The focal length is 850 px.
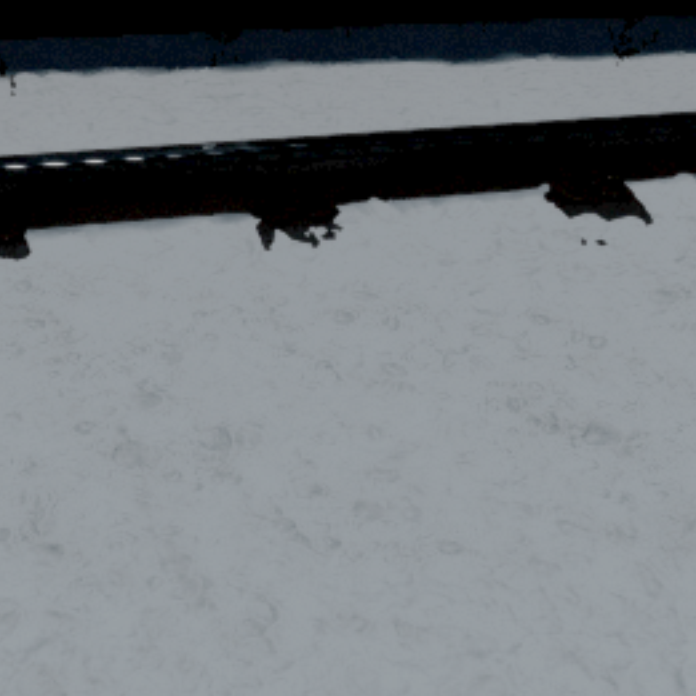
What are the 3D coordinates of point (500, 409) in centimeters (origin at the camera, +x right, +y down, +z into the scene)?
(33, 13, 207)

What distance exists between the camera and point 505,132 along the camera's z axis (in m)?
2.74

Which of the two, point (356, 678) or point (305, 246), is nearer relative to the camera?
point (356, 678)

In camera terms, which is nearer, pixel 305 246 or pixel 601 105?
pixel 305 246

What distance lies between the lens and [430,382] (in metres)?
2.12

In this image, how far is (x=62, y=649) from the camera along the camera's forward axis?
146cm

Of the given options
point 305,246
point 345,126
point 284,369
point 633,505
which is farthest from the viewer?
point 345,126

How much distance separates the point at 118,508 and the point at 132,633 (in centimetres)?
27

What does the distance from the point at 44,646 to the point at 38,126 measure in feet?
6.25

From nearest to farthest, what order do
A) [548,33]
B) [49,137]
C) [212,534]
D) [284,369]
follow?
1. [212,534]
2. [284,369]
3. [49,137]
4. [548,33]

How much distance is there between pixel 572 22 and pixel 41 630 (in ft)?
13.5

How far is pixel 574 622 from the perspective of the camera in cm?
167

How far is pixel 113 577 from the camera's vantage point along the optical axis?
1.56 metres

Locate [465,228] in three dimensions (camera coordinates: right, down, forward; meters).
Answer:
(0.34, -0.37, 2.65)

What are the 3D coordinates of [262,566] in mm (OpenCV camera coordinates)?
(-171, 401, 1640)

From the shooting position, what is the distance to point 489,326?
7.63ft

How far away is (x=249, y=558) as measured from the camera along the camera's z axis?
5.38ft

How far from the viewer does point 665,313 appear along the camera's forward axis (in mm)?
2457

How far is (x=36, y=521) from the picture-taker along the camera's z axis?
1646 mm

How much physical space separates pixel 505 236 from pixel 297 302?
2.42 feet

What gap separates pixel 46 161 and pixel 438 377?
1.22 metres

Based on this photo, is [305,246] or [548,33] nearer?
[305,246]

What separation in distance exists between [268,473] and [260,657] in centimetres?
42
